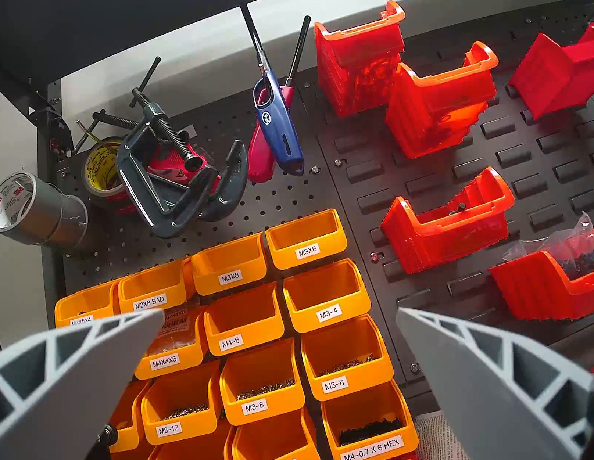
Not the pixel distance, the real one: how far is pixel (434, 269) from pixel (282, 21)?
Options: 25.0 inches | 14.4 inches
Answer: 25.0 inches
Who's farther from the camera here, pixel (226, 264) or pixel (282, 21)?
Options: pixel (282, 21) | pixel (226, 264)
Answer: pixel (282, 21)
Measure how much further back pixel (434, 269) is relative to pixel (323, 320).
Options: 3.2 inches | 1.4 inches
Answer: 3.2 inches
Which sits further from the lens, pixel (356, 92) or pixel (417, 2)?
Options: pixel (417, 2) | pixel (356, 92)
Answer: pixel (417, 2)
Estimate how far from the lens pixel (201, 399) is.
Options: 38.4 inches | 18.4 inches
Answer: 18.4 inches
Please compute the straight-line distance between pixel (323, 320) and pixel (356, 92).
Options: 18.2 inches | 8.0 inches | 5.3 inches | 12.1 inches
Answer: 12.1 inches
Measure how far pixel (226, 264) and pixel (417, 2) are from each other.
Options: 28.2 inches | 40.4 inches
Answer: 28.2 inches
